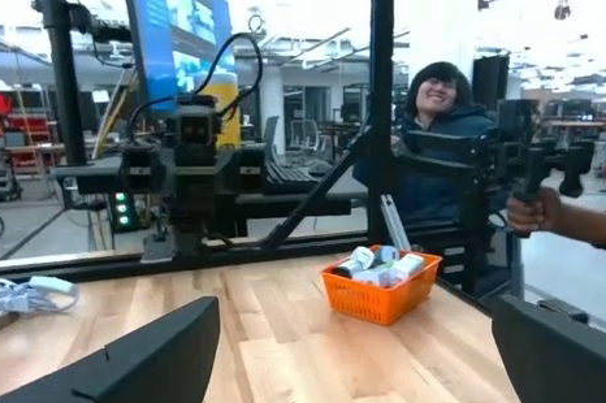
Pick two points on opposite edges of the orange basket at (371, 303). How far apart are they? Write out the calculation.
Physical size ≈ 14.9 cm
Opposite edges: (327, 296), (432, 285)
Size in pixels = √((432 − 327)² + (296 − 285)²) = 106 px
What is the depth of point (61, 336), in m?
0.514
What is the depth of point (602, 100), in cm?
428.8
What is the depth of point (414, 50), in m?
3.774
